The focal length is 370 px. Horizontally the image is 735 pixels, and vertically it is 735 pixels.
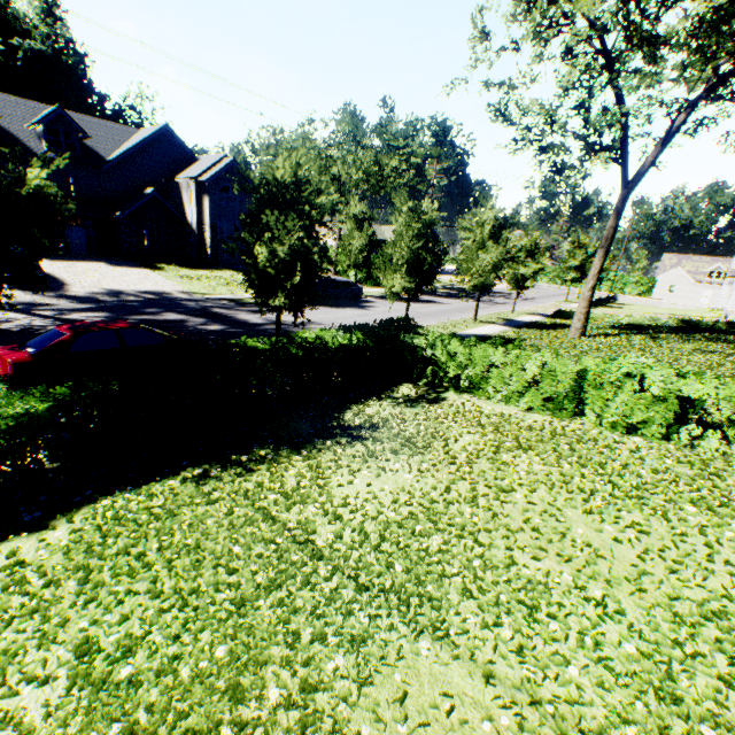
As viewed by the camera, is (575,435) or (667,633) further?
(575,435)

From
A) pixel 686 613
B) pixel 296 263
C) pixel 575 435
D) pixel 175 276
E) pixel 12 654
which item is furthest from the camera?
pixel 175 276

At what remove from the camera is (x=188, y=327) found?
16.2 metres

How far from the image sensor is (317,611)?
3.73 metres

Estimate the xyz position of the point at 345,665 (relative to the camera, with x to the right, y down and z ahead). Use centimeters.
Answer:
(-20, 265, 326)

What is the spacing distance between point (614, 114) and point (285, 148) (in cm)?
6933

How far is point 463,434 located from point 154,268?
29528mm

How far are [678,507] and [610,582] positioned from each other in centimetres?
238

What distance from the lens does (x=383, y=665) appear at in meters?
3.25

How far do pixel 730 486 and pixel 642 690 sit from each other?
15.9ft

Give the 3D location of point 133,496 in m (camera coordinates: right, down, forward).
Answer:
(-3.65, 2.02, 5.74)

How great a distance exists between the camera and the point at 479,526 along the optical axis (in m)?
5.09

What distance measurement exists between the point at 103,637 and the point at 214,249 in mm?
33217

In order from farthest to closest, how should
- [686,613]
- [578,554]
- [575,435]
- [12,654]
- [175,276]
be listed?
[175,276]
[575,435]
[578,554]
[686,613]
[12,654]

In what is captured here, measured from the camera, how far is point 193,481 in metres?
6.17

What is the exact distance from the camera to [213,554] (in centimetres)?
448

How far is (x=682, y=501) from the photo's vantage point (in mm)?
5605

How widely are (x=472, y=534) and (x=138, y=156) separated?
1541 inches

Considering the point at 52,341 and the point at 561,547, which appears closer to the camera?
the point at 561,547

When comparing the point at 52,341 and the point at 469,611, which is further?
the point at 52,341

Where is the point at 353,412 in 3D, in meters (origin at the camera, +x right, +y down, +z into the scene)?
(-0.35, 1.11, 8.97)

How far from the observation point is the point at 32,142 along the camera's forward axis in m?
26.8

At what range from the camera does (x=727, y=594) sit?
11.6ft
